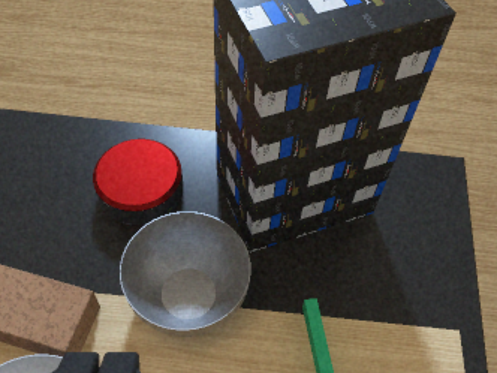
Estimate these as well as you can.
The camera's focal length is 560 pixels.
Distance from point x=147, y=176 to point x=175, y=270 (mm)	93
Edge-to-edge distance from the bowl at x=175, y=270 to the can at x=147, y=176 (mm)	29
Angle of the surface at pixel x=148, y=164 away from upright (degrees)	90
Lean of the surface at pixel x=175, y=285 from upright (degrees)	90
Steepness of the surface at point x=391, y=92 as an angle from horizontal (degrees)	90
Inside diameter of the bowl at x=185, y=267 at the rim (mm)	104
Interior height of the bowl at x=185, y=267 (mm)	51
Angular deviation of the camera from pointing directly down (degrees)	35
